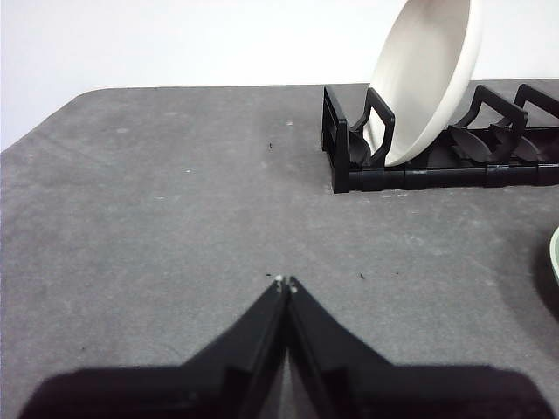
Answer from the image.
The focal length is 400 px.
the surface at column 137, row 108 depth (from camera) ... 64.3 centimetres
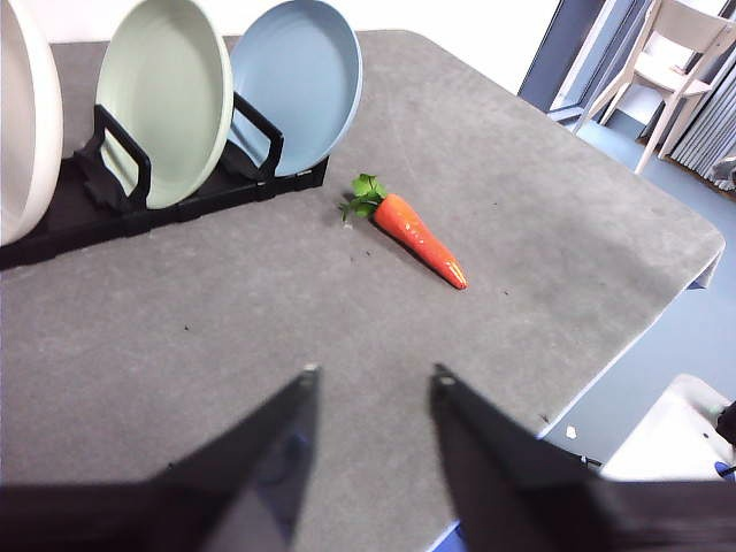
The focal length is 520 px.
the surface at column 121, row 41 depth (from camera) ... 52.8 centimetres
